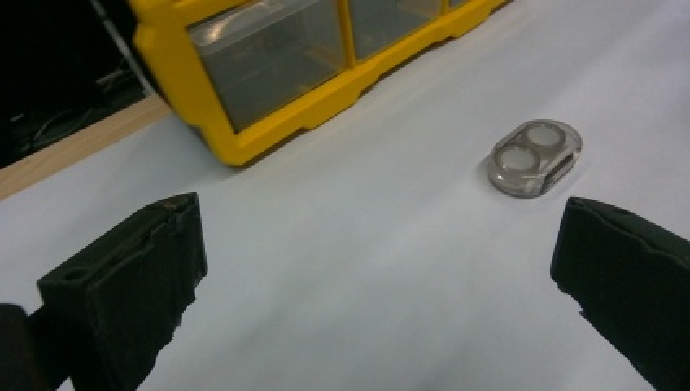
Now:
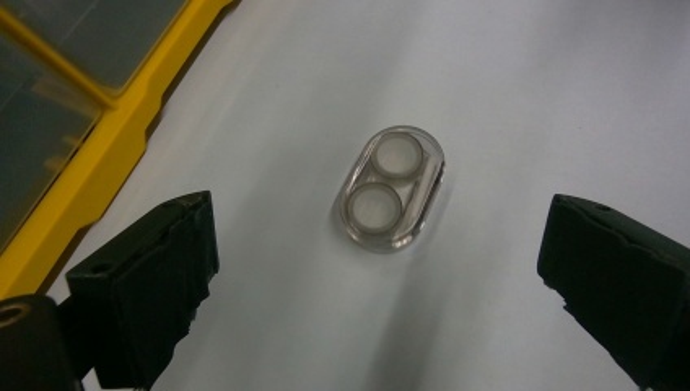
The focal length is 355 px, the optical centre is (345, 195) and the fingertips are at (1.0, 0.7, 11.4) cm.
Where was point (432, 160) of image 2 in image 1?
[571, 145]
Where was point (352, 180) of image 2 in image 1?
[506, 140]
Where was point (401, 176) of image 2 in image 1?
[543, 147]
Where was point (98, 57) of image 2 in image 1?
[362, 36]
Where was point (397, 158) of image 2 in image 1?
[543, 137]
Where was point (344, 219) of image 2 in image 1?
[492, 160]
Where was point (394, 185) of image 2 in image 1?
[536, 150]
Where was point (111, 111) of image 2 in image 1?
[350, 70]
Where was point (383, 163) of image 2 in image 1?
[531, 137]
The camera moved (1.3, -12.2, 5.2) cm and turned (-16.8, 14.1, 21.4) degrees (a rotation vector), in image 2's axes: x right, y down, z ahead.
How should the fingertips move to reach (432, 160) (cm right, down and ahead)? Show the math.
Same point in image 1: (571, 145)
Lens distortion: small
Without the rotation = (571, 145) rotated by (16.8, -14.1, -21.4) degrees = (431, -22)
Parallax in y = -22 - 160 = -182 px
Pixels from centre = -22 - 195 = -217 px
Depth = (focal length * move down - pixels from centre * move ahead) / parallax = (355 * (-12.2) - (-217) * 5.2) / (-182) = (-4331 - (-1128.4)) / (-182) = -3202.6 / (-182) = 17.6 cm
Right of the camera = (x - centre x) * depth / focal length = (432 - 345) * 17.6 / 355 = 4.3 cm
Down from the camera = (y - centre y) * depth / focal length = (160 - 195) * 17.6 / 355 = -1.7 cm
Offset = (right, down, depth) - fingertips = (4.3, -1.7, 17.6) - (1.0, 0.7, 11.4) = (3.3, -2.4, 6.2) cm
Would the fingertips close on that exact spot? no
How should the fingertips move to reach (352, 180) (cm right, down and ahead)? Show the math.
Same point in image 1: (506, 140)
Lens distortion: small
Without the rotation = (506, 140) rotated by (16.8, -14.1, -21.4) degrees = (371, -8)
Parallax in y = -8 - 180 = -188 px
Pixels from centre = -8 - 195 = -203 px
Depth = (focal length * move down - pixels from centre * move ahead) / parallax = (355 * (-12.2) - (-203) * 5.2) / (-188) = (-4331 - (-1055.6)) / (-188) = -3275.4 / (-188) = 17.4 cm
Right of the camera = (x - centre x) * depth / focal length = (352 - 345) * 17.4 / 355 = 0.3 cm
Down from the camera = (y - centre y) * depth / focal length = (180 - 195) * 17.4 / 355 = -0.7 cm
Offset = (right, down, depth) - fingertips = (0.3, -0.7, 17.4) - (1.0, 0.7, 11.4) = (-0.7, -1.4, 6.0) cm
Would the fingertips close on that exact spot? no
